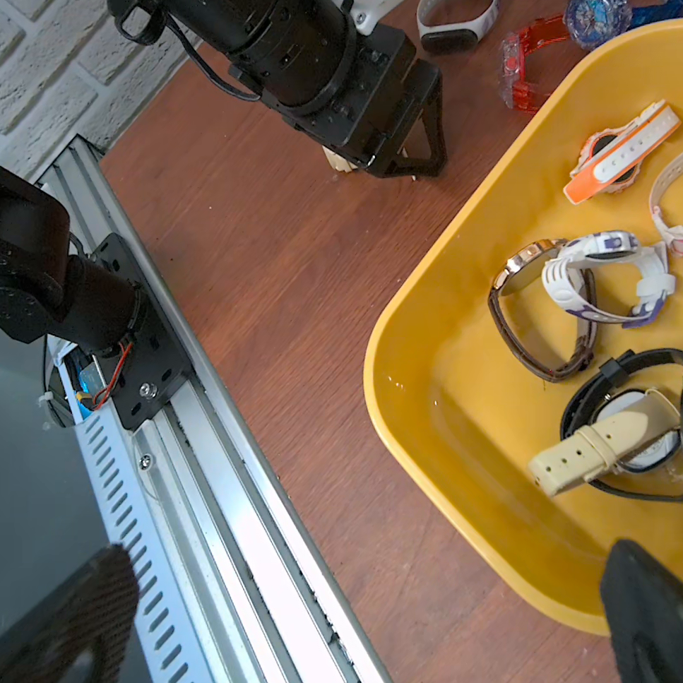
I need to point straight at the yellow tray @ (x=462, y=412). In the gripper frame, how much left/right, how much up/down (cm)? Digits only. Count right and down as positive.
[+4.8, +8.6]
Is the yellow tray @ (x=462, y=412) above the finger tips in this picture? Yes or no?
yes
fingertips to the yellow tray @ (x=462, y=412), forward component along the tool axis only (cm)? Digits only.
15.5
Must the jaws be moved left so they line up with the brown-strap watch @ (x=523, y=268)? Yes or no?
no
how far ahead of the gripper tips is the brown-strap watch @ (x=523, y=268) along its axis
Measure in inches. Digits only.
7.0
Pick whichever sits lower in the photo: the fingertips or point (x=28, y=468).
the fingertips
